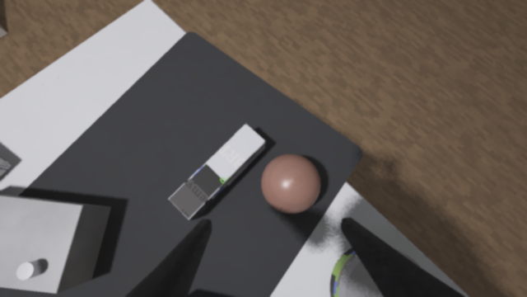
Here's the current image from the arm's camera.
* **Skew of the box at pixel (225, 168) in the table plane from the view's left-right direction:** 47 deg
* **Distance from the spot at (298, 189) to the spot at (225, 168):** 75 mm
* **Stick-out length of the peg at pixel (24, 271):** 9 mm
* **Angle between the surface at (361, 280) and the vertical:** 90 deg
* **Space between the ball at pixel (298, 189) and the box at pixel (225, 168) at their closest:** 18 mm
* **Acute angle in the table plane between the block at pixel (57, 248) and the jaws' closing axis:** 7 deg
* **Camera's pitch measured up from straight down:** 15 deg
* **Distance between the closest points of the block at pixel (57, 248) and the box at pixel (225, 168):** 67 mm
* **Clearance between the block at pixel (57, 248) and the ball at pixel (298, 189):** 155 mm
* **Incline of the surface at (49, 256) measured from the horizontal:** 0 deg
